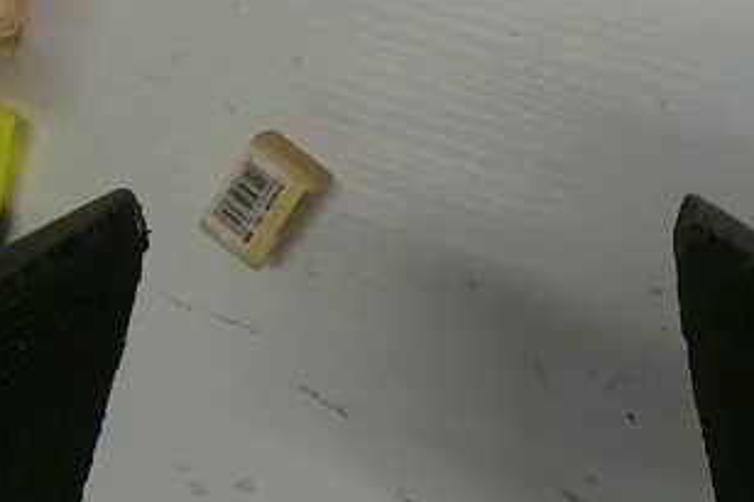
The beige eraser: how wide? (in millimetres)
20 millimeters
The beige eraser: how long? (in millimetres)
35 millimeters
